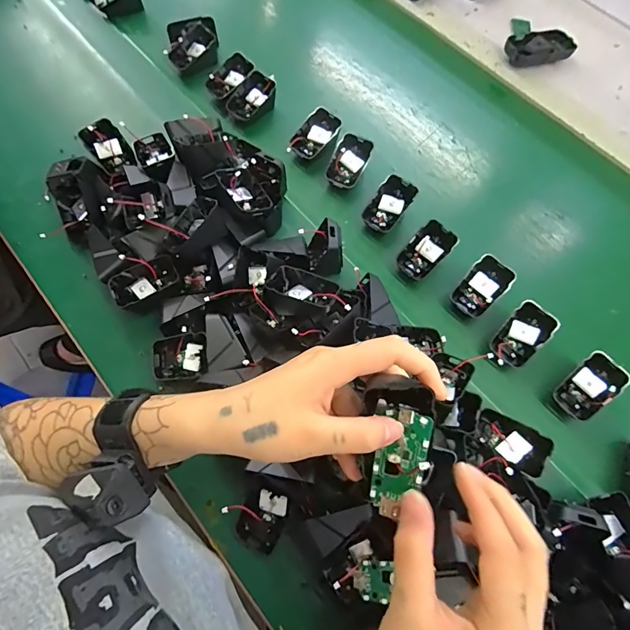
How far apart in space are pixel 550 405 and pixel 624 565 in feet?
0.518

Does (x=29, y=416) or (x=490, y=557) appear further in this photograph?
(x=29, y=416)

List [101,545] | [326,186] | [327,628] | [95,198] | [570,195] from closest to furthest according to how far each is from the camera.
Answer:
1. [101,545]
2. [327,628]
3. [95,198]
4. [326,186]
5. [570,195]

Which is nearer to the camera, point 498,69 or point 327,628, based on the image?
point 327,628

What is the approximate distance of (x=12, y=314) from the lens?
23.35 inches

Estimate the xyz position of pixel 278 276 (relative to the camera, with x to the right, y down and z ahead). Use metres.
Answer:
(-0.038, -0.040, 0.418)

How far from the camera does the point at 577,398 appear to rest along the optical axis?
430 mm

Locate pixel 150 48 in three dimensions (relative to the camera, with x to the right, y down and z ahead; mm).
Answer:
(-262, -422, 644)

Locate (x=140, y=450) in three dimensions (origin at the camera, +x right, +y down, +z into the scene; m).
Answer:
(-0.116, 0.090, 0.270)

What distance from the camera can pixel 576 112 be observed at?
0.619m

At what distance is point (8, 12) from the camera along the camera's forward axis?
64.9 cm

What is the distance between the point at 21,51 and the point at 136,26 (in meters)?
0.174

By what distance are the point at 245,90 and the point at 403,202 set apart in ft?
0.913

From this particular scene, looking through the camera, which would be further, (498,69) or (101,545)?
(498,69)

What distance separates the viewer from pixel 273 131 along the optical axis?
1.914ft

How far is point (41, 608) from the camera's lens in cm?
19.0

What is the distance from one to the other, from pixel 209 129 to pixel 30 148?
27.4cm

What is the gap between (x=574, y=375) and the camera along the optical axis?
43.1 centimetres

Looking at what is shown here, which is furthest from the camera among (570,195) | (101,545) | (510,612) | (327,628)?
(570,195)

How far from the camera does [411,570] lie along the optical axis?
206 mm

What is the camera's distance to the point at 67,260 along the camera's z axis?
0.481m

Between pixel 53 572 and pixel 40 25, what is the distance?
78.1 cm

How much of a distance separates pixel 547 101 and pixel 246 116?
1.507ft
